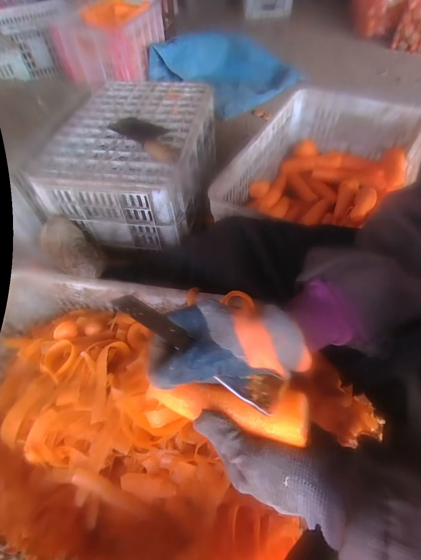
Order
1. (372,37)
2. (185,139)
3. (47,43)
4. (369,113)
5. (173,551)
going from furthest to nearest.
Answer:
(372,37)
(47,43)
(369,113)
(185,139)
(173,551)

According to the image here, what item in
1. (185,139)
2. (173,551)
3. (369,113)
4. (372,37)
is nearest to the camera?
(173,551)

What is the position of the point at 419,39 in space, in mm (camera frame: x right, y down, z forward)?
(1113, -1283, 1562)

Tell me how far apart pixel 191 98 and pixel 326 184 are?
17.64 inches

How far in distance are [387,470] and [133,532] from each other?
0.966 ft

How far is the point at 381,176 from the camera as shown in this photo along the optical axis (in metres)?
0.79

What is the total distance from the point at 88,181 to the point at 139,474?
1.759 ft

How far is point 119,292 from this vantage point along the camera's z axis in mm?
449

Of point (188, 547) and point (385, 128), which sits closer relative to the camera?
point (188, 547)

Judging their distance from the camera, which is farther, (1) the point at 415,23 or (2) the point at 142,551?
(1) the point at 415,23

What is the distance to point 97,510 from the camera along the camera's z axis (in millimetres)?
337

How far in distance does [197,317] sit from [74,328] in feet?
1.01

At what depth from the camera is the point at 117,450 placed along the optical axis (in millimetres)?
361

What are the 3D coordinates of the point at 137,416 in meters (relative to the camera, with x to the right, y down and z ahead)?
(-0.087, 0.162, 0.347)

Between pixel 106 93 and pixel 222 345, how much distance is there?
90.0 centimetres

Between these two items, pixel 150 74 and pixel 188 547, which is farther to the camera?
pixel 150 74

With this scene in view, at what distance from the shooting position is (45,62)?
1442 mm

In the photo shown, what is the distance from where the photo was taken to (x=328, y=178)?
2.739 ft

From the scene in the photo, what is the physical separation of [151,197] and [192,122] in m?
0.24

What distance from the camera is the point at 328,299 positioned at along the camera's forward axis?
247mm

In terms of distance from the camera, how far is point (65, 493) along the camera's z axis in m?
0.35

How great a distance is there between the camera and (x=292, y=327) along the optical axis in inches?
9.35

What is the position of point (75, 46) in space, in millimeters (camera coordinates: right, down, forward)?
(-586, -1014, 1268)
